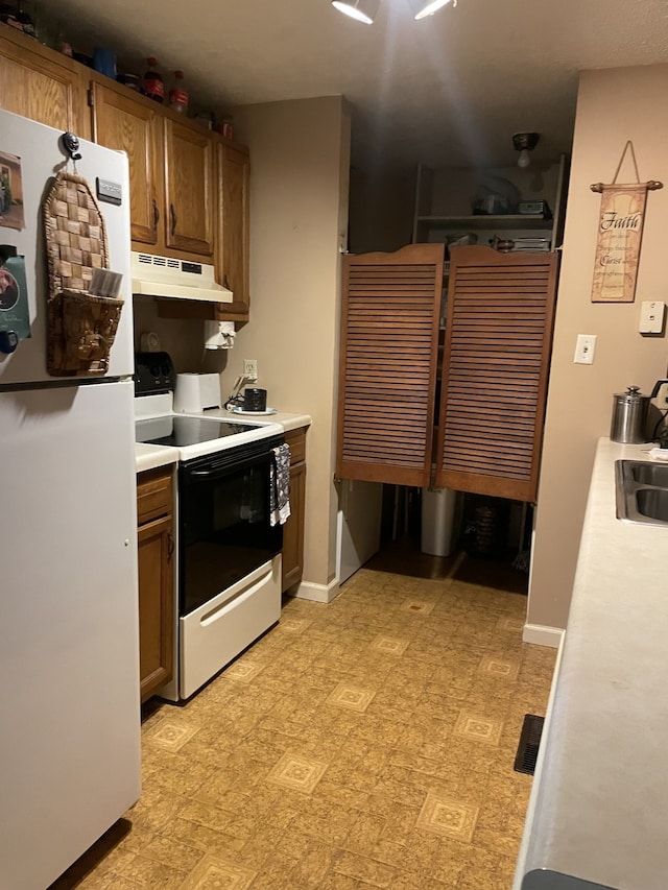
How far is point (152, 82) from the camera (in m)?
2.438
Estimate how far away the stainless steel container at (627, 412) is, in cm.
246.5
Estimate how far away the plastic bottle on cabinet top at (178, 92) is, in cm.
257.8
